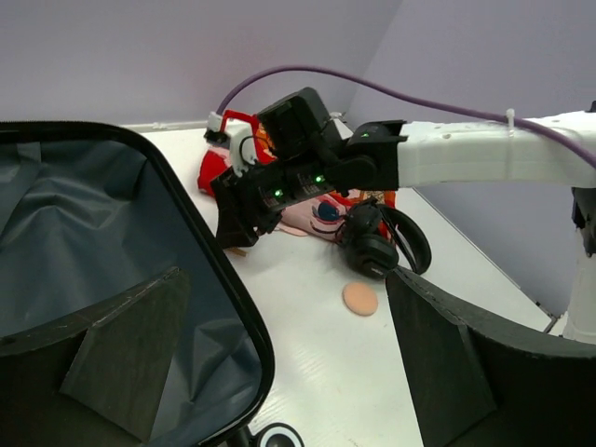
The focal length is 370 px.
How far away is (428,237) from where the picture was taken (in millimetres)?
769

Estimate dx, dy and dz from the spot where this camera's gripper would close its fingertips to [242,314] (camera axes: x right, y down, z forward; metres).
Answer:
(-0.054, 0.072, 0.225)

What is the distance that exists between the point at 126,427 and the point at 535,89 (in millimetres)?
847

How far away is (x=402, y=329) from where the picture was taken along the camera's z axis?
131 mm

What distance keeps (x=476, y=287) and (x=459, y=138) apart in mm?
460

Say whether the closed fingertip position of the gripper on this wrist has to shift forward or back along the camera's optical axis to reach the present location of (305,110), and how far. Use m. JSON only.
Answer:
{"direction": "forward", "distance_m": 0.232}

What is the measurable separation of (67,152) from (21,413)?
0.49 metres

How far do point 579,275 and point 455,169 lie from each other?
0.19 meters

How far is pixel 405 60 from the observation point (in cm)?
88.6

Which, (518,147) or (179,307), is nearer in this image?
(179,307)

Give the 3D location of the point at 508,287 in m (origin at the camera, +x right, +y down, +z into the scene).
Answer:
(0.430, 0.121, 0.747)

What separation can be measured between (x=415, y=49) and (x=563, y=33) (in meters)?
0.30

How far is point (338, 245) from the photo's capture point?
25.63 inches

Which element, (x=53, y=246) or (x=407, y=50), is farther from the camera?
(x=407, y=50)

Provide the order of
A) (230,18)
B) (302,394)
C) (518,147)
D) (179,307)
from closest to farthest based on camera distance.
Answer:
(179,307) < (518,147) < (302,394) < (230,18)

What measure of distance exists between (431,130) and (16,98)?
0.60 meters

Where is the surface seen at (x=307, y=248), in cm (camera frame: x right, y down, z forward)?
(1.2, 3.3, 62.1)

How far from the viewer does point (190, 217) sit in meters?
0.43

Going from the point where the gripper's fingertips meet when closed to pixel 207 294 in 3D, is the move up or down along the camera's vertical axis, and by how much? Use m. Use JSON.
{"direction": "down", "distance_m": 0.057}

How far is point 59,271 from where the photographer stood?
0.42 metres

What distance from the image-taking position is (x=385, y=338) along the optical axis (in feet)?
1.79

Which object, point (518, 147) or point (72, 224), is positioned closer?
point (518, 147)

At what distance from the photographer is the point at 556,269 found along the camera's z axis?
0.74m

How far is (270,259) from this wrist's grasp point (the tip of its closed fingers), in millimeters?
428

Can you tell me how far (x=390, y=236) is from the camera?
25.16 inches

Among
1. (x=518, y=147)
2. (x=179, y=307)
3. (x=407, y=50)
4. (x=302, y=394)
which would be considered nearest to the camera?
(x=179, y=307)

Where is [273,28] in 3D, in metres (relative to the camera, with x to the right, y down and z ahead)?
(-0.054, -0.396, 0.715)
